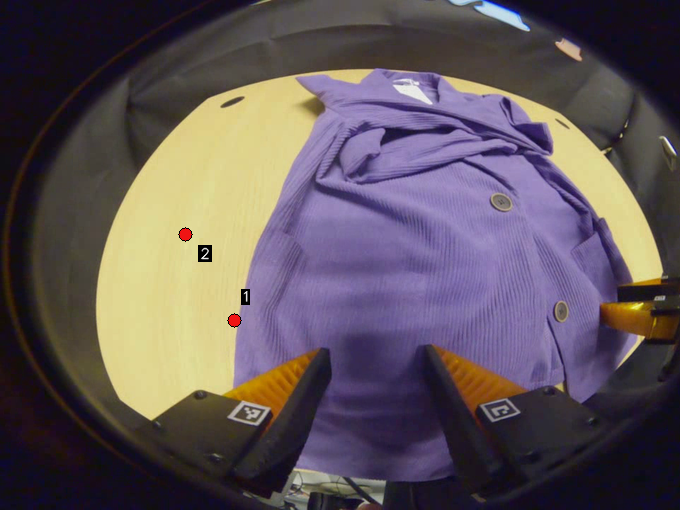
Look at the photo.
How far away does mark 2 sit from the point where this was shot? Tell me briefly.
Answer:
About 20.4 cm from the camera.
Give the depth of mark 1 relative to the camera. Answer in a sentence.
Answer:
I'd say 15.9 cm.
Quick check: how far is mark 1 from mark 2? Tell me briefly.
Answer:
Approximately 12.6 cm.
